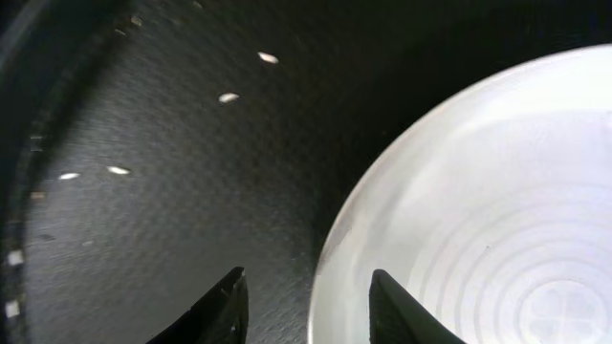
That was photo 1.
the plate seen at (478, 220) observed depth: 12 cm
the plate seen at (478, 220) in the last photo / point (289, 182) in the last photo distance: 7 cm
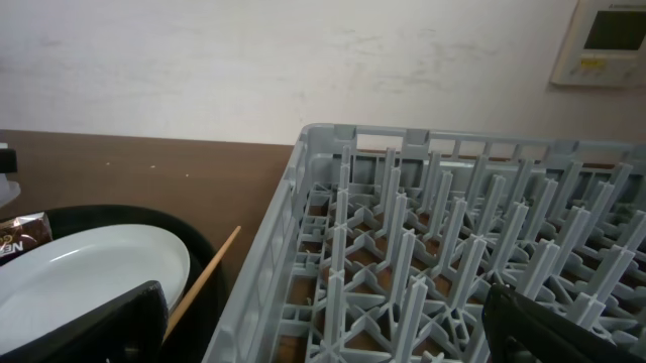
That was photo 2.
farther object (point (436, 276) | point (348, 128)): Point (348, 128)
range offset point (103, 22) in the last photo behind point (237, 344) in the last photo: 38 cm
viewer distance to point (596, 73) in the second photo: 52 cm
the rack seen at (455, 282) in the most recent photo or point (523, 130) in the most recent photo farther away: Point (523, 130) in the most recent photo
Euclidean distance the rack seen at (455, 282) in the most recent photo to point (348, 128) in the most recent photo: 24 cm
